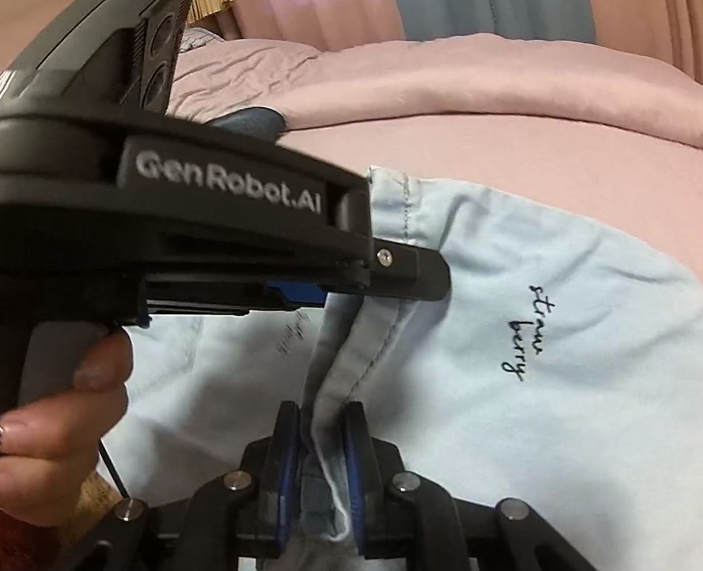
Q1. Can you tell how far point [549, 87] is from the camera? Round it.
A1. Approximately 47 cm

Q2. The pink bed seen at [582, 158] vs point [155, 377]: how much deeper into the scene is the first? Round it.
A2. Approximately 15 cm

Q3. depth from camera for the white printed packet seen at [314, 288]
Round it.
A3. White printed packet not visible

